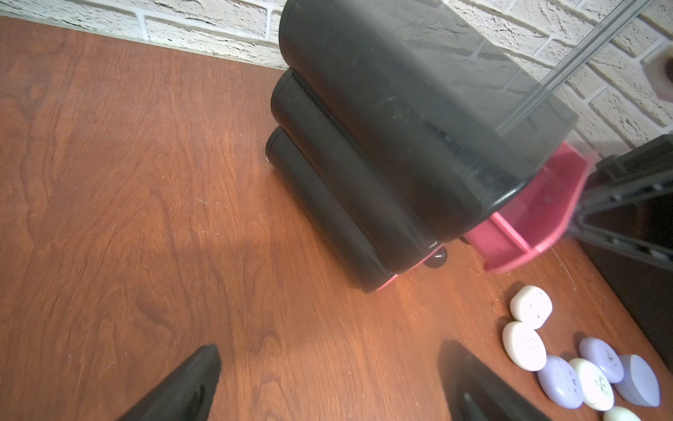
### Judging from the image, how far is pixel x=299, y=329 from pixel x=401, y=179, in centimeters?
16 centimeters

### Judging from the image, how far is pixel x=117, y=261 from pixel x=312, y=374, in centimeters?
20 centimeters

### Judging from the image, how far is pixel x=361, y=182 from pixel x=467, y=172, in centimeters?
8 centimeters

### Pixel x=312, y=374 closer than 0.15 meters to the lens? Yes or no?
no

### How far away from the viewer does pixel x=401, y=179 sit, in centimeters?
16 centimeters

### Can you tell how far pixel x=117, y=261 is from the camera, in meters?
0.21 meters

